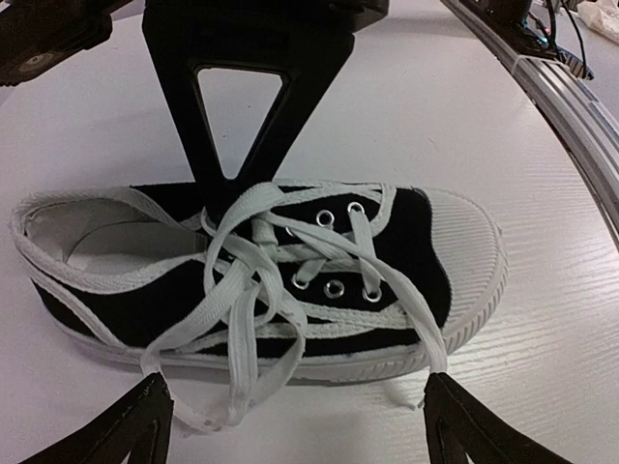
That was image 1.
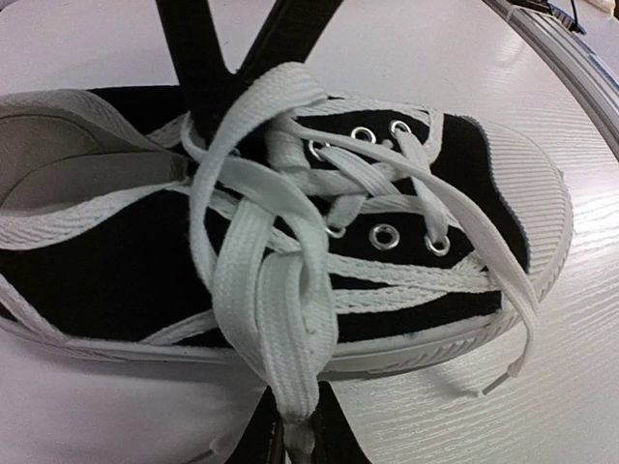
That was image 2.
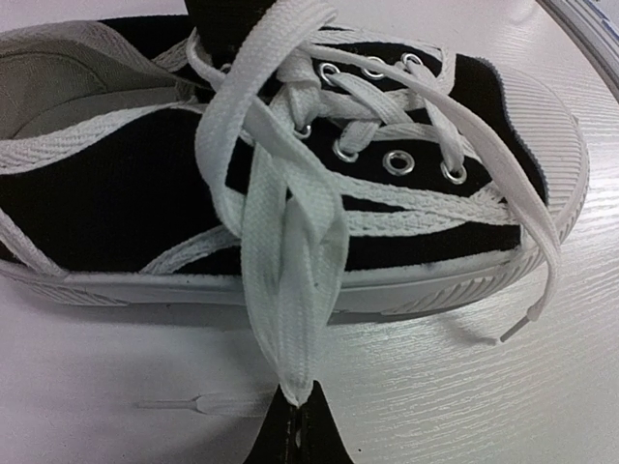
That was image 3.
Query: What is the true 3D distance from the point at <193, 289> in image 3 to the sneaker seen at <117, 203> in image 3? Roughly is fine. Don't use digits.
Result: One inch
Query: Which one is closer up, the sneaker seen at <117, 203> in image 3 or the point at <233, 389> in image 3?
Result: The sneaker seen at <117, 203> in image 3
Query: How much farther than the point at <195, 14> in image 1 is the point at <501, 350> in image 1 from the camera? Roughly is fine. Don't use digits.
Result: Three inches
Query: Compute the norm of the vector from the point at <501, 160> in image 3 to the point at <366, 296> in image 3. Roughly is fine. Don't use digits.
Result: Two inches
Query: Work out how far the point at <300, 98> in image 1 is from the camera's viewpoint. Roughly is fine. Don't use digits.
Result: Four inches
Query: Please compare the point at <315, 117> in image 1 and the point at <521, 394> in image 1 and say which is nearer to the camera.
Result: The point at <521, 394> in image 1
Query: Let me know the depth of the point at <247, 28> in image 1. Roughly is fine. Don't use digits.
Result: Three inches
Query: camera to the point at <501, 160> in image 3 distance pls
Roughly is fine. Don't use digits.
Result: Three inches
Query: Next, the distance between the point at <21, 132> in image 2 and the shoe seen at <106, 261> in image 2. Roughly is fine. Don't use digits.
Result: Two inches
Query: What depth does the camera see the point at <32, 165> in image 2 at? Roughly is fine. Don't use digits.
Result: Three inches
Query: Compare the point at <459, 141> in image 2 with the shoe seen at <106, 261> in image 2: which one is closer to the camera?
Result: The shoe seen at <106, 261> in image 2
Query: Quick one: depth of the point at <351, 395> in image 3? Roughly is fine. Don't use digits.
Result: Four inches
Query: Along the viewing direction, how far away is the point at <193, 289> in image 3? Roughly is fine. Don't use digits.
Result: Three inches
